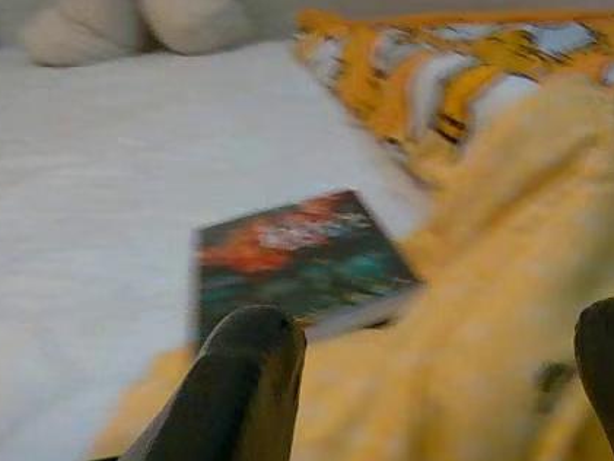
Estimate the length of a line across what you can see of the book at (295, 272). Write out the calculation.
Physical size ~ 14.4 cm
Edge pixels: (192, 296), (395, 249)
Apparent size = sqrt((395 - 192)**2 + (296 - 249)**2) = 208 px
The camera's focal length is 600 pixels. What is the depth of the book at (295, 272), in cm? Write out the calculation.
Distance from the camera = focal length * physical size / apparent size = 600 * 14.4 / 208 = 41.5 cm
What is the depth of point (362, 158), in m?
0.662
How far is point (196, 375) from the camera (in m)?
0.076
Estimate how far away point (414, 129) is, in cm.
57.2
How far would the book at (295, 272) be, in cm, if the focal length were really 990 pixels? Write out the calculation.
Distance from the camera = focal length * physical size / apparent size = 990 * 14.4 / 208 = 68.5 cm
